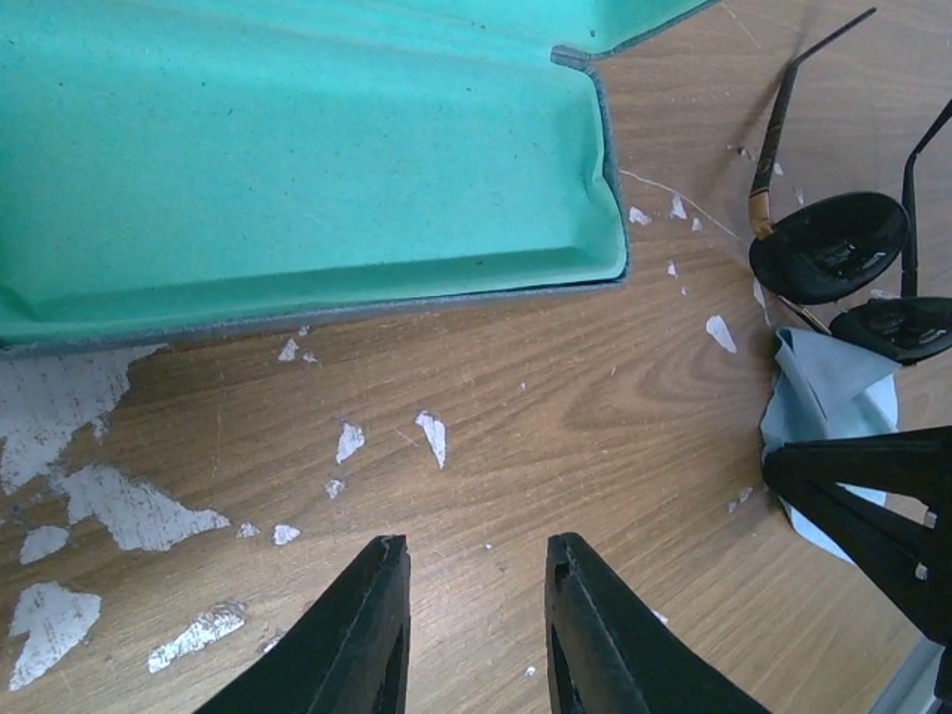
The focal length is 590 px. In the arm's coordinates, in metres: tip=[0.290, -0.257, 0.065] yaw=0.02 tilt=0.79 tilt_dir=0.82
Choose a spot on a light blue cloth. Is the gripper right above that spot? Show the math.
Light blue cloth: pixel (835, 390)
Where the gripper would land: (346, 524)
Error right in the picture: about 0.228 m
Error up in the picture: about 0.034 m
Picture right, in the arm's axes = (cos(yaw), sin(yaw)) = (cos(0.02), sin(0.02)) = (1.000, 0.020)
Picture up, in the arm's axes = (-sin(yaw), cos(yaw)) = (-0.020, 1.000)
Move = error right * picture right + error up * picture up = 0.228 * (1.000, 0.020) + 0.034 * (-0.020, 1.000) = (0.227, 0.039) m
Goal = tip + move = (0.290, -0.257) + (0.227, 0.039) = (0.517, -0.218) m
Distance to move = sqrt(0.227^2 + 0.039^2) = 0.230 m
Lined up (within 0.02 m)? 0.230 >= 0.02, so no
